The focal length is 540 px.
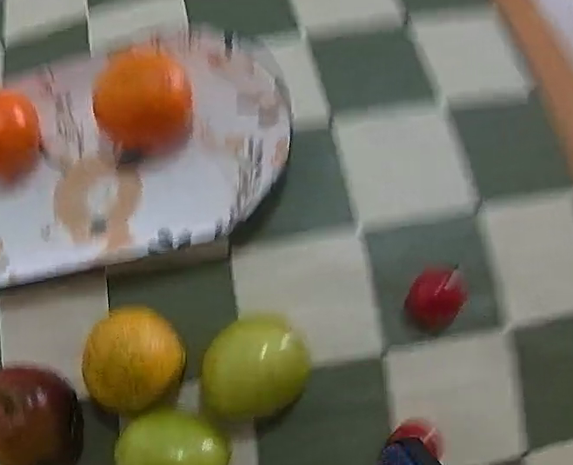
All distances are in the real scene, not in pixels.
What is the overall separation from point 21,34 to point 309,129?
10.21 inches

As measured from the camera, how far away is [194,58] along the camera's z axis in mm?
349

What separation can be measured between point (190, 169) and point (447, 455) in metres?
0.23

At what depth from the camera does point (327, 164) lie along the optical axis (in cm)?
33.9

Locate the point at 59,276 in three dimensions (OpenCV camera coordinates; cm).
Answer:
(-14.5, 2.8, 32.3)

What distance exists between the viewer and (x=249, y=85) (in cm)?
34.0

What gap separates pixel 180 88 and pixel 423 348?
20.8 cm

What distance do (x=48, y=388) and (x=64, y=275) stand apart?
3.45 inches

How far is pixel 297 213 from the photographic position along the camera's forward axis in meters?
0.33

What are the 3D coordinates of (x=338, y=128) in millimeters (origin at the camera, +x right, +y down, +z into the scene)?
(36, -68, 346)

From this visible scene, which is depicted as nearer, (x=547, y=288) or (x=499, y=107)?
(x=547, y=288)

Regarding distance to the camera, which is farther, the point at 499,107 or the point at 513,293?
the point at 499,107

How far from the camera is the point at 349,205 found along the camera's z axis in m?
0.33

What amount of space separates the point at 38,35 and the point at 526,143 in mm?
382

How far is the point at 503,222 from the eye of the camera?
32.1cm

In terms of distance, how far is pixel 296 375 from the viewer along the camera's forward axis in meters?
0.26

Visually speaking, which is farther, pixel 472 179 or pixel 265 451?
pixel 472 179

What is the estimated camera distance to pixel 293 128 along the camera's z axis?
0.35 m

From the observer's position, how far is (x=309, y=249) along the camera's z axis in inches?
12.65

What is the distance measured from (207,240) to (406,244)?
0.390ft

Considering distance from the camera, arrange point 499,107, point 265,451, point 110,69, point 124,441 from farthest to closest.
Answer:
point 499,107 → point 110,69 → point 265,451 → point 124,441

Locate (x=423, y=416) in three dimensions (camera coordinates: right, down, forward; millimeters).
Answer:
(82, 101, 287)

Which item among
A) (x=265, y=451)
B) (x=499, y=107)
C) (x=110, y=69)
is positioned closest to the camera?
(x=265, y=451)
